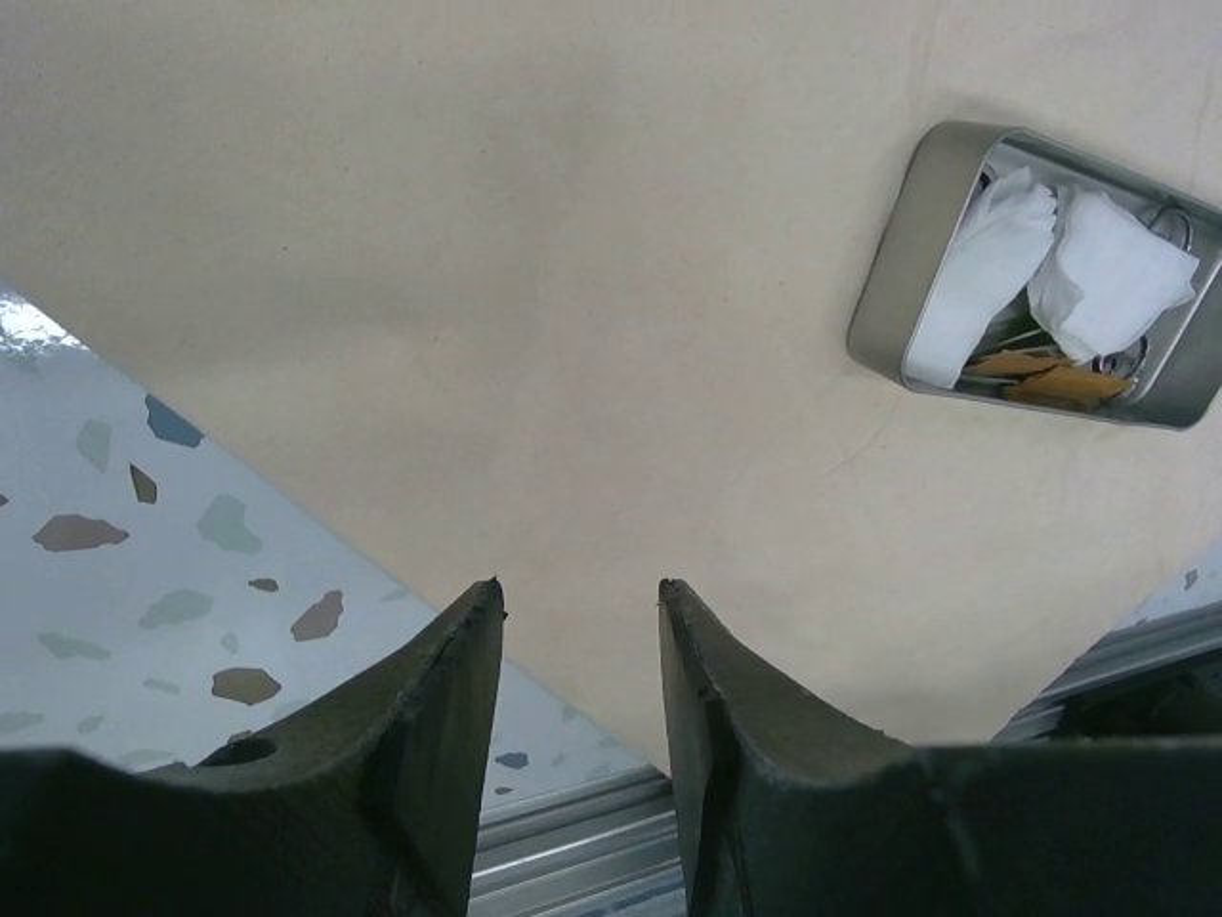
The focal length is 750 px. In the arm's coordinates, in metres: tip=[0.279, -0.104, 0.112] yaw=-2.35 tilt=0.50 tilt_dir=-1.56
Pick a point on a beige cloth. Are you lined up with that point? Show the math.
Beige cloth: at (503, 272)
Going straight down, the gripper lands at: (475, 399)
Gap right in the picture ≈ 0.011 m
Gap up in the picture ≈ 0.039 m
Picture right, in the arm's axes = (cos(yaw), sin(yaw)) = (cos(-2.35), sin(-2.35)) = (-0.703, -0.711)
Picture up, in the arm's axes = (-sin(yaw), cos(yaw)) = (0.711, -0.703)
Move = gap right × picture right + gap up × picture up = 0.011 × (-0.703, -0.711) + 0.039 × (0.711, -0.703) = (0.020, -0.035) m
Goal = tip + move = (0.279, -0.104) + (0.020, -0.035) = (0.299, -0.139) m
Length of the move = √(0.020² + (-0.035)²) = 0.040 m
Lined up (within 0.02 m)? 0.040 ≥ 0.02, so no
